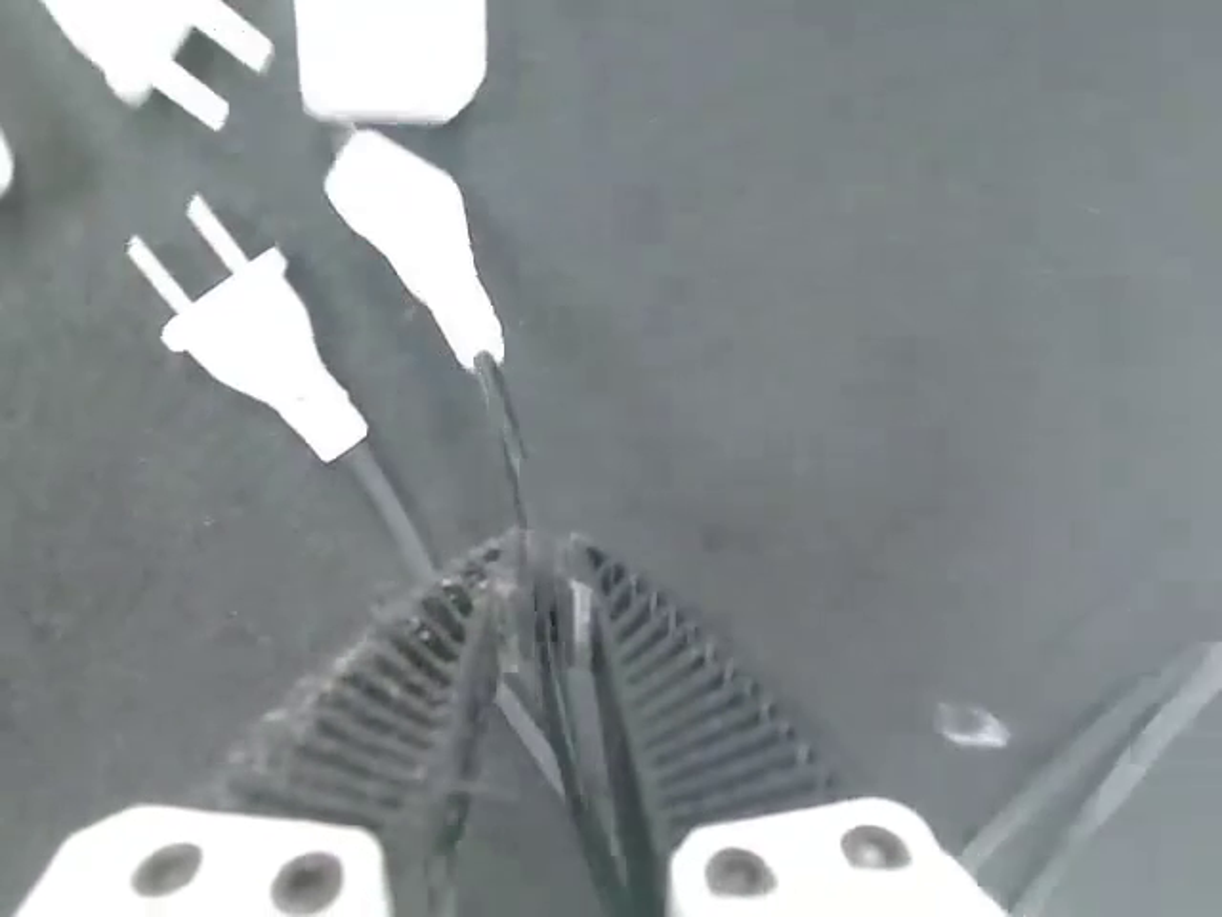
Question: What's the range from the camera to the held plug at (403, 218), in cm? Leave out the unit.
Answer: 18.0

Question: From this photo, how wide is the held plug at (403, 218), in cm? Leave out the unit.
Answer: 1.9

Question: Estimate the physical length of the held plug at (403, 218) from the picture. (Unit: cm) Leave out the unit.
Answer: 4.8

